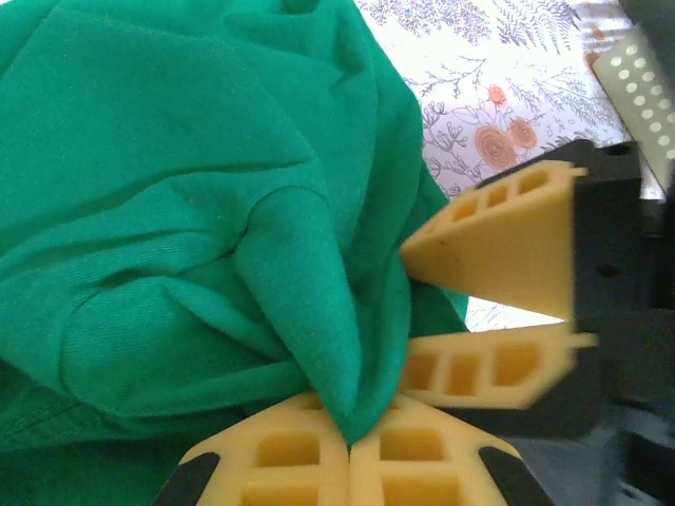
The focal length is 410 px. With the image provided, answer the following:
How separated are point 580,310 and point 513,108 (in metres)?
0.257

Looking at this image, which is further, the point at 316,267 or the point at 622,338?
the point at 316,267

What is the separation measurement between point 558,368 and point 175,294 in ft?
0.279

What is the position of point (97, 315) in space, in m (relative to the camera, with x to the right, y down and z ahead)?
(-0.057, 0.015, 0.096)

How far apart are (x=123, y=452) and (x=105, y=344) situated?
0.041 meters

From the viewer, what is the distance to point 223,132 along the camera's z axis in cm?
12.7

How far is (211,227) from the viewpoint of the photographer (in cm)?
11.4

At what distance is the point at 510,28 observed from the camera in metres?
0.377

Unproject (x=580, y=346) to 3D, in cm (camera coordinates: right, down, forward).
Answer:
(4.4, 1.7, 7.5)

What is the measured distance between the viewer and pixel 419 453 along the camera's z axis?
0.073 metres

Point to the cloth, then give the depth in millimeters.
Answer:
(317, 317), 85 millimeters

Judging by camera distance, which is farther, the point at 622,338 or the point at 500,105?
the point at 500,105

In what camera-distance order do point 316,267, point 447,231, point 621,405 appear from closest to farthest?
point 621,405 → point 316,267 → point 447,231

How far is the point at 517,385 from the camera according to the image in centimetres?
7.8

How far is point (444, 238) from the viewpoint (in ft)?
0.446

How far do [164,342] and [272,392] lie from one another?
30 mm

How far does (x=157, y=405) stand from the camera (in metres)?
0.093

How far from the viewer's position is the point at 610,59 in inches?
15.62
